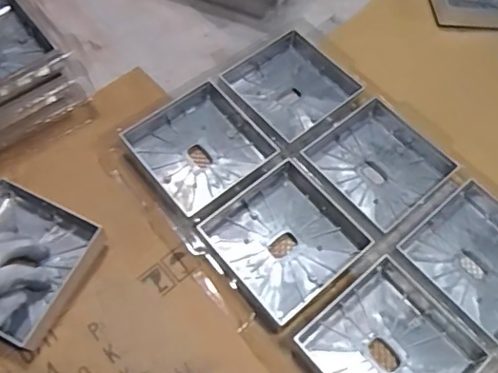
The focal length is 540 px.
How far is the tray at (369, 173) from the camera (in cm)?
63.0
